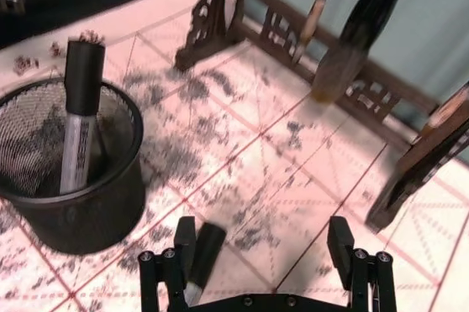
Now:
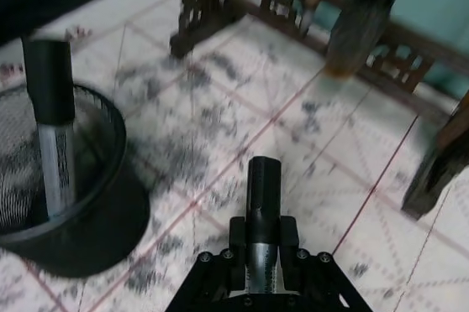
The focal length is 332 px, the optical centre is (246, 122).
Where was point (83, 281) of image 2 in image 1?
[80, 258]
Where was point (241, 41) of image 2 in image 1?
[239, 62]
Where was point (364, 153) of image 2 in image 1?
[337, 171]
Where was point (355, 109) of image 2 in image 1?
[334, 133]
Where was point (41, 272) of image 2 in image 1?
[43, 246]
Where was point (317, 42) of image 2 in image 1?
[306, 71]
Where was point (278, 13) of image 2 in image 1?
[275, 41]
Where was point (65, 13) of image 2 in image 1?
[81, 17]
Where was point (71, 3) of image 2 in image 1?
[87, 10]
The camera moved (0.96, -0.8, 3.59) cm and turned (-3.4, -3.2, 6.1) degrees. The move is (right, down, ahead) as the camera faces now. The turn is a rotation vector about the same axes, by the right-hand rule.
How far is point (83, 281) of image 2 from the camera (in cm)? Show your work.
Same point in image 1: (80, 258)
Lens distortion: small
With the camera's turn undone = (80, 258) rotated by (3.4, 3.2, -6.1) degrees = (120, 248)
Parallax in x = 120 - 83 = 37 px
Pixels from centre = 120 - 246 = -126 px
Depth = (focal length · move right - pixels from centre · move ahead) / parallax = (332 · 0.96 - (-126) · 3.59) / 37 = (318.72 - (-452.34)) / 37 = 771.06 / 37 = 20.8 cm
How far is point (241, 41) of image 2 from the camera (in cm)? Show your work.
Same point in image 1: (239, 62)
Lens distortion: small
With the camera's turn undone = (239, 62) rotated by (3.4, 3.2, -6.1) degrees = (250, 42)
Parallax in x = 250 - 241 = 9 px, too small to triangulate
Depth ≈ 34.8 cm
